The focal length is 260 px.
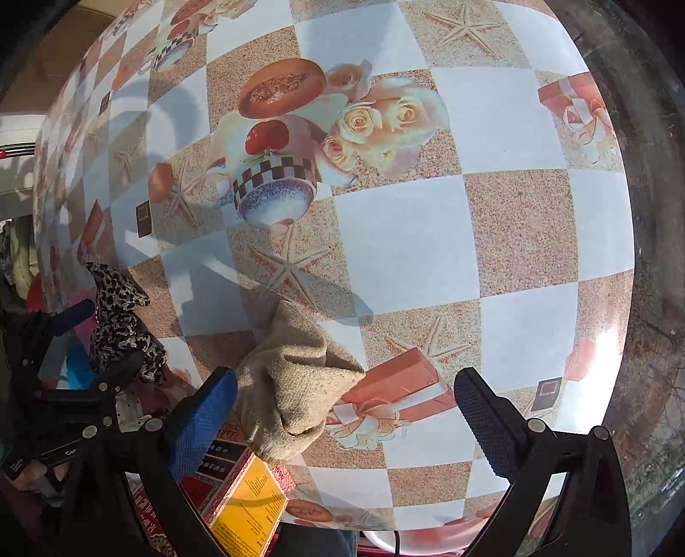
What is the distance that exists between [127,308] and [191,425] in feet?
0.57

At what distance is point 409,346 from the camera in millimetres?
134

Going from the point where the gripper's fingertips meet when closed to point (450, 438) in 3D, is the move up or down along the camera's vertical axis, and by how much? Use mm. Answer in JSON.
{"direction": "down", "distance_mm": 59}

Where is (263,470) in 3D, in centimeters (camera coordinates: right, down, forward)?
(-6.3, 13.7, 16.4)

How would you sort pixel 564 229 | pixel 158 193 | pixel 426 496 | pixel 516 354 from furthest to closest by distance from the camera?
pixel 426 496 > pixel 158 193 > pixel 516 354 > pixel 564 229

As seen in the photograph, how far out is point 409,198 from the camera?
0.375 feet

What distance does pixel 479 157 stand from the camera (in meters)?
0.10

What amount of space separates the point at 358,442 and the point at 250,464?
0.262ft

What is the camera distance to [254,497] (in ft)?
0.47

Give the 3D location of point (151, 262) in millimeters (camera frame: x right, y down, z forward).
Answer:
(-147, -23, 160)

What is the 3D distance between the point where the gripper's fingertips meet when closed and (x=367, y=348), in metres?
0.02

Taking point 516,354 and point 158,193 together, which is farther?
point 158,193

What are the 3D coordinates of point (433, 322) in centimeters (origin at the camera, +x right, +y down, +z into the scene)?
(4.4, 1.5, 12.8)

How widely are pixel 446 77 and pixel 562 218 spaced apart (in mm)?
91

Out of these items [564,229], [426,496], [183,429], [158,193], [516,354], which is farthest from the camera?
[426,496]

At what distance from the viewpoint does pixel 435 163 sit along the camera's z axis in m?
0.11

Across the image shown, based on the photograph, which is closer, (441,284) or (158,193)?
(441,284)

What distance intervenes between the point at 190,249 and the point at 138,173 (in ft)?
0.29

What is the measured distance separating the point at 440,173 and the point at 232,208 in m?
0.11

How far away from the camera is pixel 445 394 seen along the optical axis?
0.14m

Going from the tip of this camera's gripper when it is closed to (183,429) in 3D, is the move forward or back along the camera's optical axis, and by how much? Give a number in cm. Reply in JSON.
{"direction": "back", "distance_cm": 6.6}

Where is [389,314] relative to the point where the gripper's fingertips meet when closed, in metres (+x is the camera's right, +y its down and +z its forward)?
(0.021, -0.026, 0.002)

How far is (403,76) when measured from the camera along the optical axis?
0.10 metres

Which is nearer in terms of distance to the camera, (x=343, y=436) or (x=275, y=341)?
(x=275, y=341)

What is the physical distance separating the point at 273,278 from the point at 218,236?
0.144 ft

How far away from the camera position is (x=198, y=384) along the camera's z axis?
18.3 centimetres

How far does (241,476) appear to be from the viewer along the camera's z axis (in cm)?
13.7
